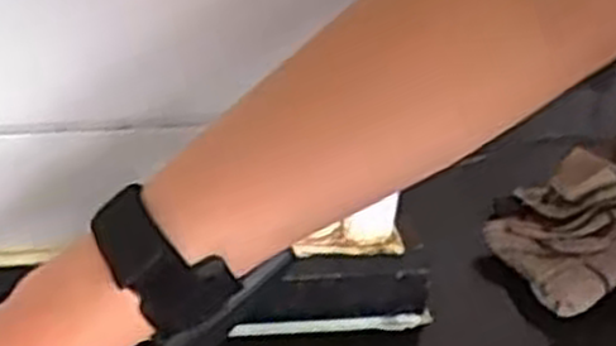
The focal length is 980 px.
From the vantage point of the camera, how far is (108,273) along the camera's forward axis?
0.341m

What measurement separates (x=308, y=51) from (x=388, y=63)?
0.035 m

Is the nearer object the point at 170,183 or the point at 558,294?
the point at 170,183

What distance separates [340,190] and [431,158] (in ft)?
0.116

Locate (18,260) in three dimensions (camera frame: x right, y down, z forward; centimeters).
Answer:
(-14.1, 4.3, 46.7)

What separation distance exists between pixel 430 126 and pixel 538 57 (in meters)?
0.043

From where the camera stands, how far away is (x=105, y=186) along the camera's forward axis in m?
0.450

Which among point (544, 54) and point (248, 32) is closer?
point (544, 54)

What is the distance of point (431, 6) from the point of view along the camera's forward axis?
341 mm

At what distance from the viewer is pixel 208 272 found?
352mm

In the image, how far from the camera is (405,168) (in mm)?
360

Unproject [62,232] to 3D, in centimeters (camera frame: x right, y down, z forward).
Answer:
(-11.7, 2.9, 46.2)

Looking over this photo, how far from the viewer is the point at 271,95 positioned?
1.177 feet

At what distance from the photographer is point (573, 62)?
34.7cm

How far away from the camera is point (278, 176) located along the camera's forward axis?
34.8 cm

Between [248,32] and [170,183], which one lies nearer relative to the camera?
[170,183]

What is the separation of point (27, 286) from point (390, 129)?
148 millimetres

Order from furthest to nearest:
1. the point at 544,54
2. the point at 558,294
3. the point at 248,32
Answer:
the point at 558,294 → the point at 248,32 → the point at 544,54

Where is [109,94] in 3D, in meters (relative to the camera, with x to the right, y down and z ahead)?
(-0.087, -0.035, 0.425)

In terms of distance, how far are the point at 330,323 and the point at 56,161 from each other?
0.525 ft

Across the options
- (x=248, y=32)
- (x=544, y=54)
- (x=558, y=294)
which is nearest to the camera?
(x=544, y=54)

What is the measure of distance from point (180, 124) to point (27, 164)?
0.237ft

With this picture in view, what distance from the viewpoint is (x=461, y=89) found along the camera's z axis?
13.58 inches
